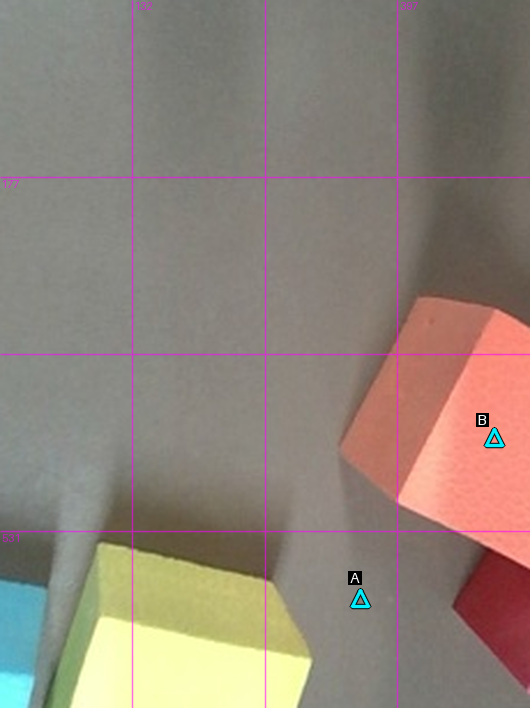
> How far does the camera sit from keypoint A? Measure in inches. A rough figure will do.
Estimated at 12 inches.
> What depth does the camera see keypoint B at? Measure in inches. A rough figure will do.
Somewhere near 10 inches.
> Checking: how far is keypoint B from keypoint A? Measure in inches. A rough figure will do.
Estimated: 4 inches.
